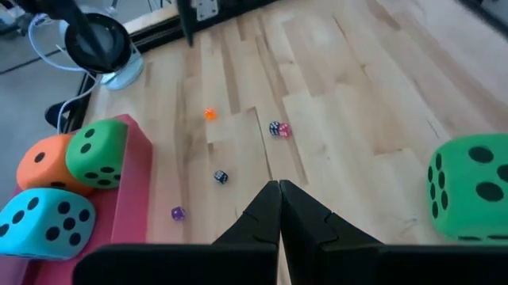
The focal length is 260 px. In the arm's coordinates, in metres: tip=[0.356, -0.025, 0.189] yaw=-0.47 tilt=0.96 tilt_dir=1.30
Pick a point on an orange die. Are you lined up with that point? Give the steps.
Orange die: pixel (43, 171)
Spot straight below the gripper: (319, 264)
Gap right in the image ≈ -0.352 m
Gap up in the image ≈ 0.119 m
Image right, in the arm's axes = (cos(yaw), sin(yaw)) = (cos(-0.47), sin(-0.47)) = (0.892, -0.453)
Image up, in the arm's axes = (-sin(yaw), cos(yaw)) = (0.453, 0.892)
Move = gap right * image right + gap up * image up = -0.352 * (0.892, -0.453) + 0.119 * (0.453, 0.892) = (-0.260, 0.266) m
Goal = tip + move = (0.356, -0.025) + (-0.260, 0.266) = (0.096, 0.241) m
Distance to move = sqrt((-0.260)^2 + 0.266^2) = 0.372 m
Lined up (within 0.02 m)? 0.372 >= 0.02, so no
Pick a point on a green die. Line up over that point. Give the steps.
Green die: pixel (96, 149)
Spot straight below the gripper: (319, 264)
Gap right in the image ≈ -0.270 m
Gap up in the image ≈ 0.141 m
Image right, in the arm's axes = (cos(yaw), sin(yaw)) = (cos(-0.47), sin(-0.47)) = (0.892, -0.453)
Image up, in the arm's axes = (-sin(yaw), cos(yaw)) = (0.453, 0.892)
Move = gap right * image right + gap up * image up = -0.270 * (0.892, -0.453) + 0.141 * (0.453, 0.892) = (-0.177, 0.248) m
Goal = tip + move = (0.356, -0.025) + (-0.177, 0.248) = (0.179, 0.223) m
Distance to move = sqrt((-0.177)^2 + 0.248^2) = 0.305 m
Lined up to begin with (within 0.02 m)? 0.305 >= 0.02, so no
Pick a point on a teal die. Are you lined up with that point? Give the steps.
Teal die: pixel (48, 214)
Spot straight below the gripper: (319, 264)
Gap right in the image ≈ -0.316 m
Gap up in the image ≈ 0.056 m
Image right, in the arm's axes = (cos(yaw), sin(yaw)) = (cos(-0.47), sin(-0.47)) = (0.892, -0.453)
Image up, in the arm's axes = (-sin(yaw), cos(yaw)) = (0.453, 0.892)
Move = gap right * image right + gap up * image up = -0.316 * (0.892, -0.453) + 0.056 * (0.453, 0.892) = (-0.257, 0.193) m
Goal = tip + move = (0.356, -0.025) + (-0.257, 0.193) = (0.099, 0.168) m
Distance to move = sqrt((-0.257)^2 + 0.193^2) = 0.321 m
Lined up (within 0.02 m)? 0.321 >= 0.02, so no
